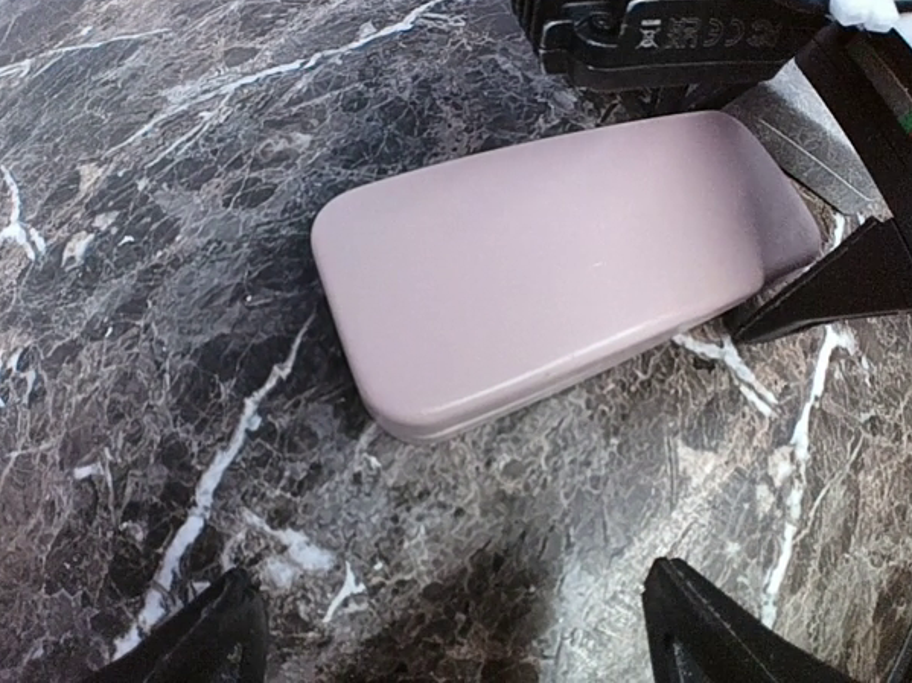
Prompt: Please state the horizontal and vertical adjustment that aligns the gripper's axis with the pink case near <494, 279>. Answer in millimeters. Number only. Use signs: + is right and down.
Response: 9, -44

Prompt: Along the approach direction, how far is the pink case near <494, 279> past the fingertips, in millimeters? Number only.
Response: 60

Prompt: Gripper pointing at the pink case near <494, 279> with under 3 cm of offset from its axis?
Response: No.

